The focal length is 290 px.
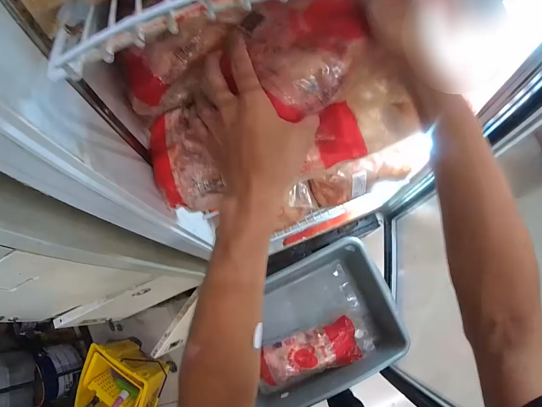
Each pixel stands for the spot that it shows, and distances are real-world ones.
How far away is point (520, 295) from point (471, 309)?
0.050 meters

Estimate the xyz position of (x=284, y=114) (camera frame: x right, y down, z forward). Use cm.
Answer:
(1.1, -8.1, 25.8)

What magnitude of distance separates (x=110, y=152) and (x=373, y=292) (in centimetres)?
75.4

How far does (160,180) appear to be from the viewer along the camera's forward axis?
0.304 metres

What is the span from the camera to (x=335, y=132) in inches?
12.90

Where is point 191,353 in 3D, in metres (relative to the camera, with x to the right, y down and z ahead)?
(-0.069, 0.125, 0.219)

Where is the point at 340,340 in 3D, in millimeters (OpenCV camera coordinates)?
(174, 351, 679)

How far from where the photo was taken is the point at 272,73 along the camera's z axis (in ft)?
0.816

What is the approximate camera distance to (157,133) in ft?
1.031

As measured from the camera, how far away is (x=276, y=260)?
90.7cm

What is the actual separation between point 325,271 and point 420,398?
1.427 feet

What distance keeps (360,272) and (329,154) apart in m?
0.565

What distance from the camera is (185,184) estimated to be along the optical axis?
0.971 ft

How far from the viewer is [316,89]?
25.2 centimetres

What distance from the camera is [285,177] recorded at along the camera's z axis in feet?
0.820

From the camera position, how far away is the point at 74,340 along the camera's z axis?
106.4cm
